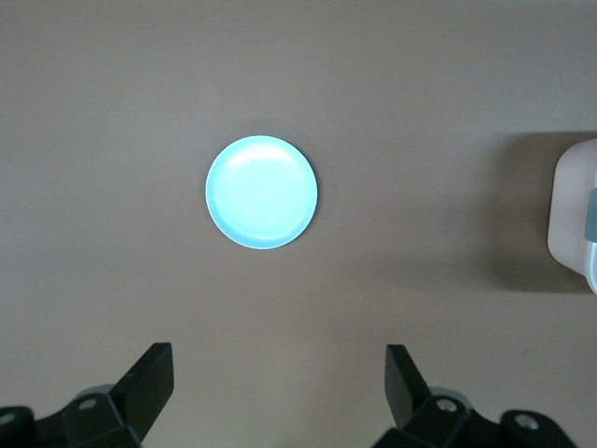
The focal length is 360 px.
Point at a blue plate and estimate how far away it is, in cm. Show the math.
Pixel: (259, 186)
Edges: (261, 136), (261, 248)
Span in pixels = 248 - 136 = 112 px
True span ~ 18.5 cm
Distance = focal length * true span / span in pixels = 360 * 18.5 / 112 = 59.5 cm
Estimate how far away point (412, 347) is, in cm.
63.3
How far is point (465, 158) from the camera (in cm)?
57.4
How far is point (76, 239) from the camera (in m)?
0.66
